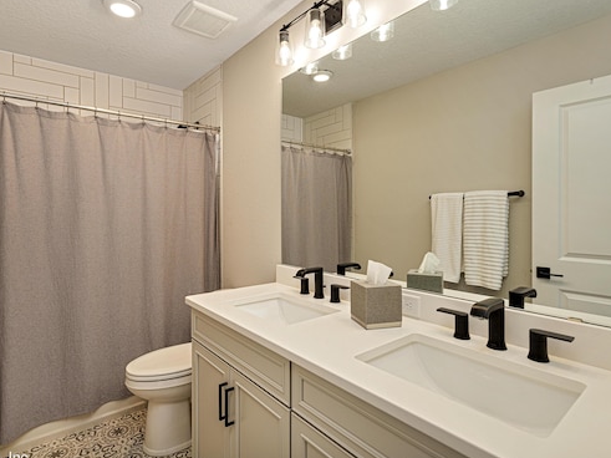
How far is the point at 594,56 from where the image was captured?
0.90 meters

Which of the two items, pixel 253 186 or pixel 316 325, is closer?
pixel 316 325

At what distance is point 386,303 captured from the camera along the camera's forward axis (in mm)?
1158

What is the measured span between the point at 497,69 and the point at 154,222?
2003 mm

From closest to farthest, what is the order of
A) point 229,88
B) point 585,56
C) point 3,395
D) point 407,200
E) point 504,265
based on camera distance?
1. point 585,56
2. point 504,265
3. point 407,200
4. point 3,395
5. point 229,88

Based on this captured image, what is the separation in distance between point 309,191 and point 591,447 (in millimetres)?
1377

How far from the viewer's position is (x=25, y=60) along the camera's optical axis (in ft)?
6.88

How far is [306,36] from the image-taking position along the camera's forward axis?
62.6 inches

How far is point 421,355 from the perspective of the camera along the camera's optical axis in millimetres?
1078

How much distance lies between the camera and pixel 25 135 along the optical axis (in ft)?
5.76

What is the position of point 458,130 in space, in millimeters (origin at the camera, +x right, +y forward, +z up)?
(531, 1192, 348)

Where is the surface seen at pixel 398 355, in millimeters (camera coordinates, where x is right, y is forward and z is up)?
(276, 1043, -377)

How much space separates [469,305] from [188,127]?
2.03 metres

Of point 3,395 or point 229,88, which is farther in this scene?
point 229,88

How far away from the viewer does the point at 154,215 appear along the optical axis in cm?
218

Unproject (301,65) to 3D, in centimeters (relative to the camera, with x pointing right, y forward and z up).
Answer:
(-2, 172, 85)

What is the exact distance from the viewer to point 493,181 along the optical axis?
1.11 meters

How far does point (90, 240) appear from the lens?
1947 mm

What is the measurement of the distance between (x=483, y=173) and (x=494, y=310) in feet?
1.47

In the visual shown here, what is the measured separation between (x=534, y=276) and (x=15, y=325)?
235cm

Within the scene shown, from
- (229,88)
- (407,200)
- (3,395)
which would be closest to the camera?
(407,200)

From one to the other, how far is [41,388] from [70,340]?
0.27 metres

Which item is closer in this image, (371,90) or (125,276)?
(371,90)
